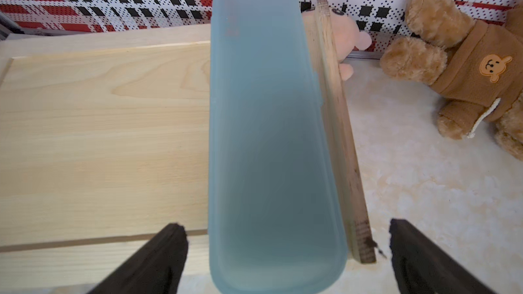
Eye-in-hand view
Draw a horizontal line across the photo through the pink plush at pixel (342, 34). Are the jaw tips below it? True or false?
True.
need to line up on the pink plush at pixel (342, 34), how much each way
9 centimeters right, 4 centimeters up.
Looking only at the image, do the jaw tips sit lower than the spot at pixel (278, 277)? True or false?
False.
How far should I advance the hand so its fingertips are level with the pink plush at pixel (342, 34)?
Around 32 centimeters.
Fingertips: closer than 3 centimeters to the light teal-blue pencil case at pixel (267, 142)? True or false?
False.
